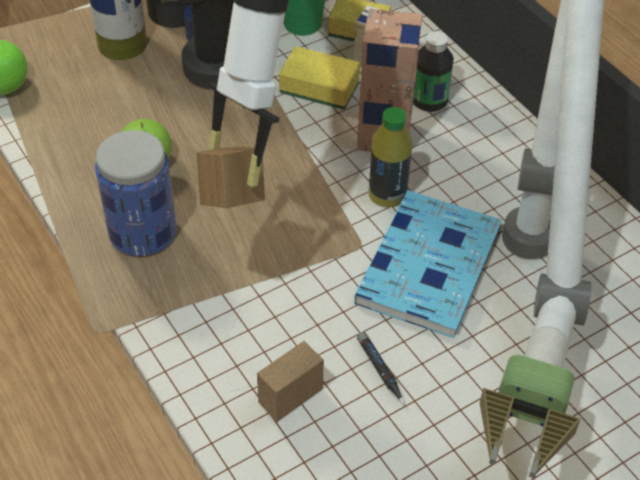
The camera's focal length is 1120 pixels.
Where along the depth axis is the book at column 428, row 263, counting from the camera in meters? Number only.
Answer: 1.42
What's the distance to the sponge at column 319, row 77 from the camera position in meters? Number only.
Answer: 1.62
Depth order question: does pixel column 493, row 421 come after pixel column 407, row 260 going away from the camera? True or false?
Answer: false
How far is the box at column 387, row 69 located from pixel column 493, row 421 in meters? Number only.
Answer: 0.52
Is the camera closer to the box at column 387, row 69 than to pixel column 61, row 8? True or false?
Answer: true
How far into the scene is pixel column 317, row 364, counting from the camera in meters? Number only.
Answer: 1.27
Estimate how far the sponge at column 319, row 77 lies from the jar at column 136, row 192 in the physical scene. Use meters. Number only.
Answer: 0.39
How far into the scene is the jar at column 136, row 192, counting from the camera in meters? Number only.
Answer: 1.35
